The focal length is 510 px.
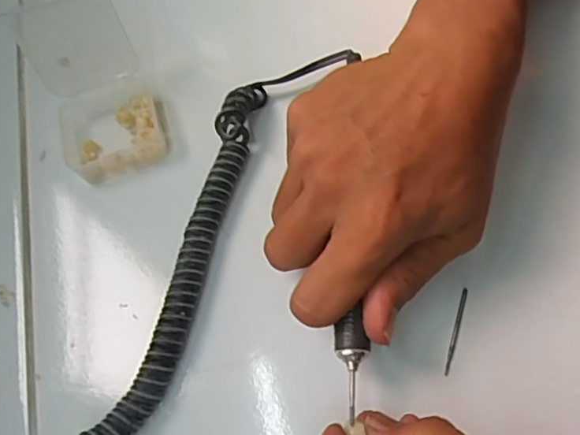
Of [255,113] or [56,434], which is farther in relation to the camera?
[255,113]

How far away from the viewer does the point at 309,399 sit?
0.244m

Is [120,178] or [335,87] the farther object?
[120,178]

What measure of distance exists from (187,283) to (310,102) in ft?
0.356

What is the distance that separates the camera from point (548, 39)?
30.8 centimetres

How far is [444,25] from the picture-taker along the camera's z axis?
0.764 ft

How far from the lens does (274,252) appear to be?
24.8cm

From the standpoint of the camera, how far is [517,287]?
0.817ft

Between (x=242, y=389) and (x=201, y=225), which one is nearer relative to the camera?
(x=242, y=389)

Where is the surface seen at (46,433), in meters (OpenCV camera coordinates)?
(-0.112, 0.100, 0.254)

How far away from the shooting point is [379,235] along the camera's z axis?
20.4 cm

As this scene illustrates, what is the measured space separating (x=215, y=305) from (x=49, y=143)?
6.07 inches

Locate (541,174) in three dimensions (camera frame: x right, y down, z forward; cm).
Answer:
(14.0, -2.4, 27.2)

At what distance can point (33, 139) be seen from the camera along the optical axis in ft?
1.087

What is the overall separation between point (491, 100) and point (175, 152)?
18.7 cm

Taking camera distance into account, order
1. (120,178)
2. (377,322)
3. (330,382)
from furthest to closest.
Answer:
1. (120,178)
2. (330,382)
3. (377,322)

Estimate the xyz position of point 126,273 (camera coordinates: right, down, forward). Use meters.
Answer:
(-0.087, 0.030, 0.286)

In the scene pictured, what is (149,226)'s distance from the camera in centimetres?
29.8

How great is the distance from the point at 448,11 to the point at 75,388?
25.5 cm

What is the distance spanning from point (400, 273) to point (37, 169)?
235mm

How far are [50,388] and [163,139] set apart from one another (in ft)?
0.481

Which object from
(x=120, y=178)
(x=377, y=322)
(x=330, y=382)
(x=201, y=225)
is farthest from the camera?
(x=120, y=178)

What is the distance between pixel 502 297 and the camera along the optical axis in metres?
0.248
